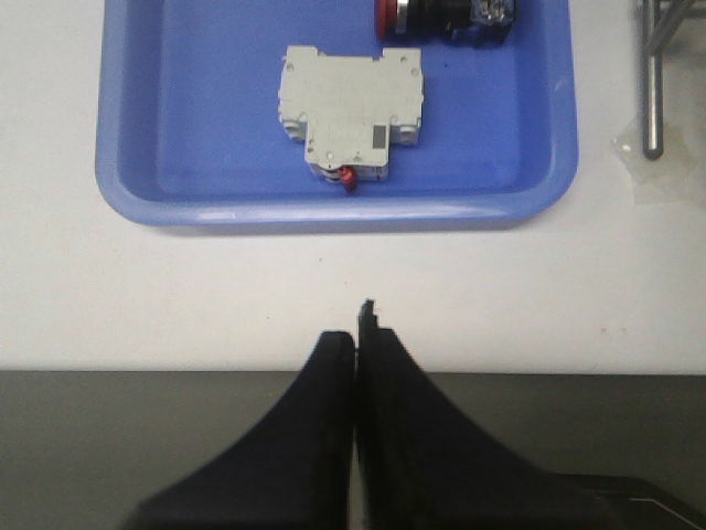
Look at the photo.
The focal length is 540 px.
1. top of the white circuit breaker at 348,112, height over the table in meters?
0.040
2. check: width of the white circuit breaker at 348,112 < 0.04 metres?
No.
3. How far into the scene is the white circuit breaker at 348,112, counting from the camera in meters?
0.289
